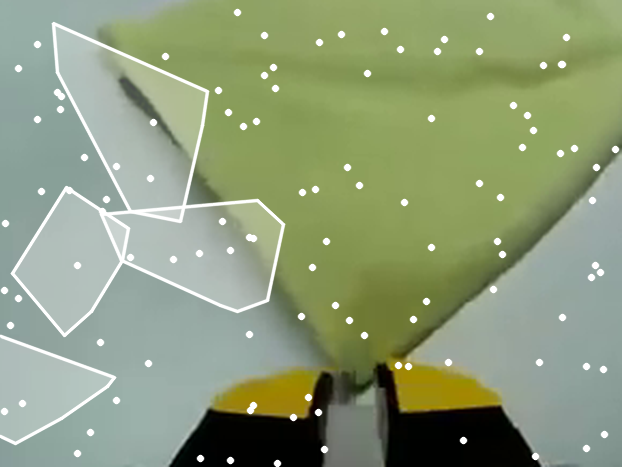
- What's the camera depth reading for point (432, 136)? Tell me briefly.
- I'd say 18.3 cm.
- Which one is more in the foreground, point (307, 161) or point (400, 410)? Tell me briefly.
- Point (400, 410).
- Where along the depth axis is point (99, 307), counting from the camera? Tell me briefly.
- Looks like 14.1 cm.
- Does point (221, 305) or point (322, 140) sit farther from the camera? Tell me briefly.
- That's point (322, 140).
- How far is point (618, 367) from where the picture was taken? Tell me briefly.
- Close to 13.1 cm.
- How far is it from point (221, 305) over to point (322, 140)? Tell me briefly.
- Roughly 7.7 cm.
